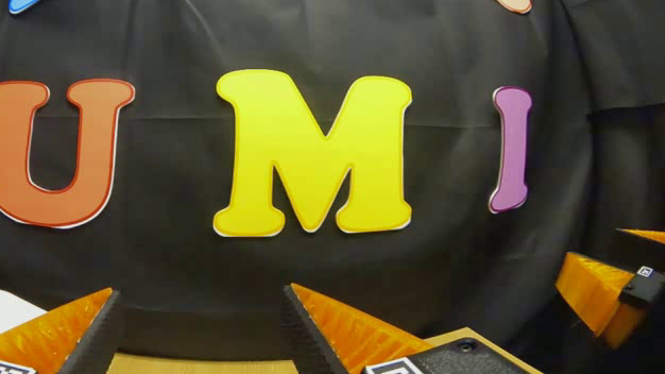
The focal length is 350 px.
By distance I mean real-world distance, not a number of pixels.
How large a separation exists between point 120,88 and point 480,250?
77.0 cm

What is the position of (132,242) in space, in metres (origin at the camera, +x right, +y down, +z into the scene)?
(-0.301, 0.108, 0.455)

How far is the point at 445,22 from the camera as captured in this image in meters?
0.614

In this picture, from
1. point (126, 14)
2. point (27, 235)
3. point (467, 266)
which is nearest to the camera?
point (27, 235)

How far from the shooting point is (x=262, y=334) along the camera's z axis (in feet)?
1.791

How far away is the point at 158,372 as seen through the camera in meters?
0.492

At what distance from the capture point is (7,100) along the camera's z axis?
1.180 ft

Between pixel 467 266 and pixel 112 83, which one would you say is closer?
pixel 112 83

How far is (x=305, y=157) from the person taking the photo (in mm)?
531

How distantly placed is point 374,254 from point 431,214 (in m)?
0.126

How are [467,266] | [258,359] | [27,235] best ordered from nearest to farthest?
1. [27,235]
2. [258,359]
3. [467,266]

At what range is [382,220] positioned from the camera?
1.883 feet

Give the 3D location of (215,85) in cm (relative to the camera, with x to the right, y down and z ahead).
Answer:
(-18.0, -18.4, 49.2)

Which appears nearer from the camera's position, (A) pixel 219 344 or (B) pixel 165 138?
(B) pixel 165 138

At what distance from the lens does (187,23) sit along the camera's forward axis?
0.479m

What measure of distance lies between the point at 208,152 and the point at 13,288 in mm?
461

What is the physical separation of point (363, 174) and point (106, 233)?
429 millimetres

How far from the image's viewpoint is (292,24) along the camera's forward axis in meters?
0.535

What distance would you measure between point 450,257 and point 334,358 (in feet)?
1.939

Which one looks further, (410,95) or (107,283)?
(410,95)

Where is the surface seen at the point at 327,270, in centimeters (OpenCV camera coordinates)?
(-0.1, 15.5, 55.1)

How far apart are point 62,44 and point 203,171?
0.382 metres

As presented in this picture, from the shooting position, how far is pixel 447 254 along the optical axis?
0.625 meters
